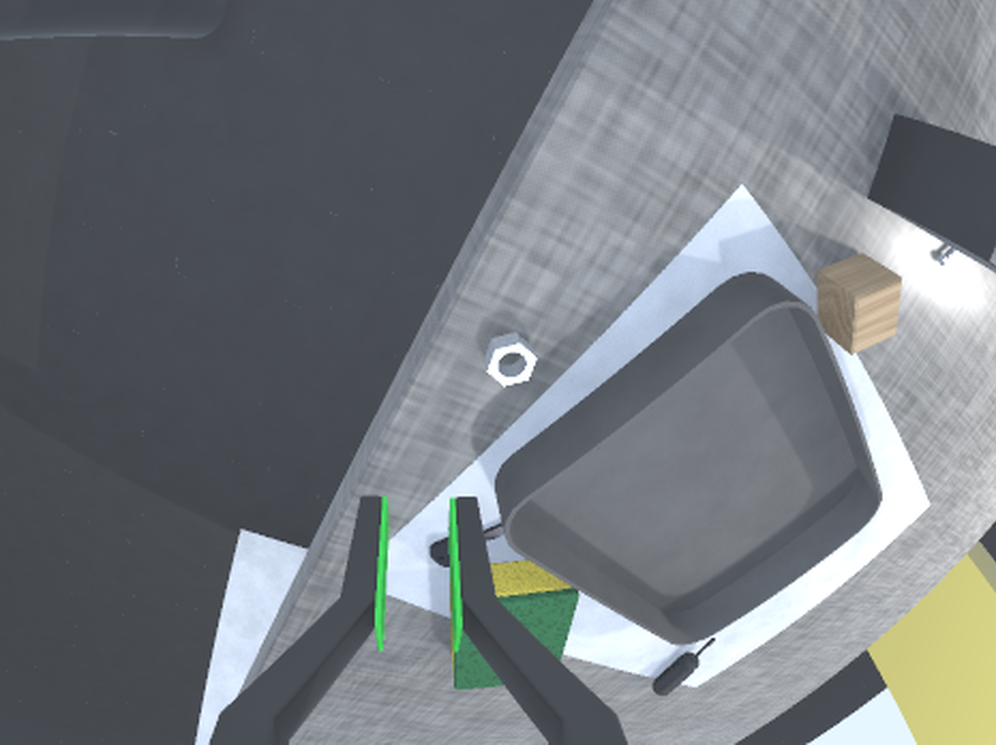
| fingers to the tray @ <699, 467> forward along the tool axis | 122 mm. |
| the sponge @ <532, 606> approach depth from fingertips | 85 mm. |
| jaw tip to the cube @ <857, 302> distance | 224 mm. |
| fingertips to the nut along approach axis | 118 mm. |
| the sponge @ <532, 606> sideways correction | 61 mm to the right. |
